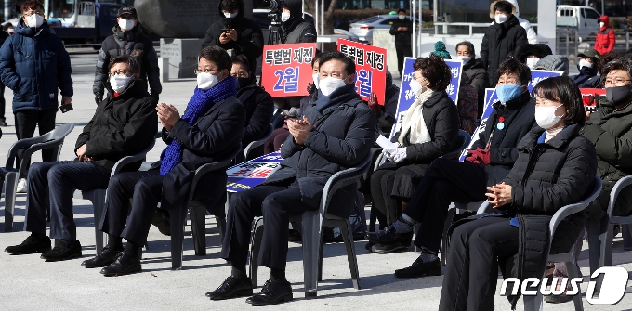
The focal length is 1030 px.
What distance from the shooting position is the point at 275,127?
9500 millimetres

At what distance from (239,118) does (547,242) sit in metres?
2.43

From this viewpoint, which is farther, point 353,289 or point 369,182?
point 369,182

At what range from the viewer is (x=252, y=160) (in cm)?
751

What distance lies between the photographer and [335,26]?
49.4 m

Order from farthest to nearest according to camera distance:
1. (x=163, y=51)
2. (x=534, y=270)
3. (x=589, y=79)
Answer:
1. (x=163, y=51)
2. (x=589, y=79)
3. (x=534, y=270)

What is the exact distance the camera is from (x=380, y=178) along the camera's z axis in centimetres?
738

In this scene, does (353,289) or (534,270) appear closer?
(534,270)

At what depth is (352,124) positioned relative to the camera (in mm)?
6324

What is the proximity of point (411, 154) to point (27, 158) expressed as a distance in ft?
10.3

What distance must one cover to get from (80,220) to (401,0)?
45047mm

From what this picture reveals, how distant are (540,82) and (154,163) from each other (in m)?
3.13

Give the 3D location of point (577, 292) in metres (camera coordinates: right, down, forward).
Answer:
(1.37, 0.72, 5.38)

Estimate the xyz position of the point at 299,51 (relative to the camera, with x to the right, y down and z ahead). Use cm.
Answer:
(-16, -101, 991)

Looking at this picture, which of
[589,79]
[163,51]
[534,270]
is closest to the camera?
[534,270]

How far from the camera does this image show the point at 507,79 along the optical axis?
265 inches

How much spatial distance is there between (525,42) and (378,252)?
5.15 m

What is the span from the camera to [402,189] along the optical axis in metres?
7.04

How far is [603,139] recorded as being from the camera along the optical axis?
638 cm

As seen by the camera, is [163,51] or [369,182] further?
[163,51]

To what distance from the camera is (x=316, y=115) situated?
655 cm

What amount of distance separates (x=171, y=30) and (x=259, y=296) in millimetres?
18303

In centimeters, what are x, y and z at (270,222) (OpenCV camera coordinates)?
(-26, 39, 595)
